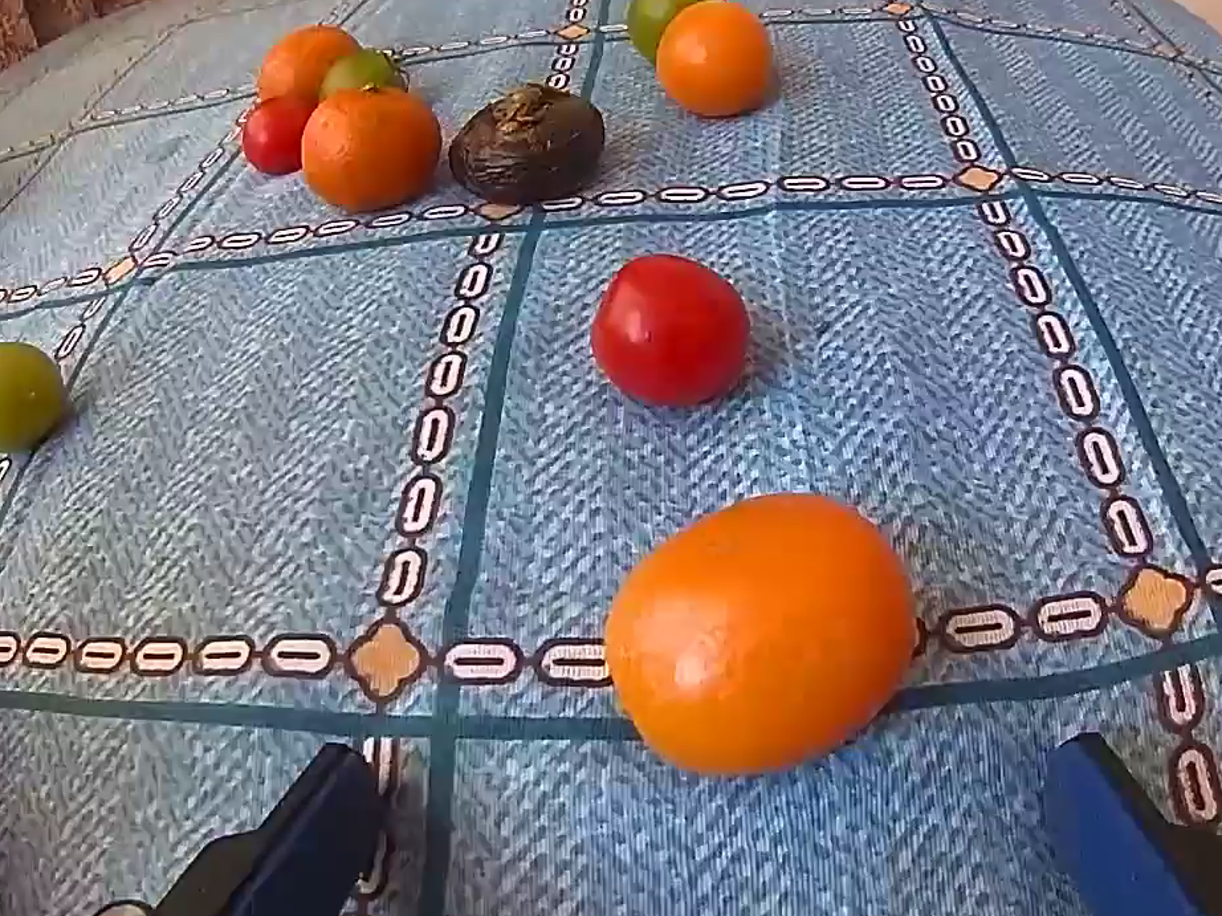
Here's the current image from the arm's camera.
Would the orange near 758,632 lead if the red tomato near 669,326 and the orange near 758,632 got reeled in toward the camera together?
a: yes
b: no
a: yes
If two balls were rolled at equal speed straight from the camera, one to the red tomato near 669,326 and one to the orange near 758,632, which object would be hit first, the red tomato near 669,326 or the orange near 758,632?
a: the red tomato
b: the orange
b: the orange
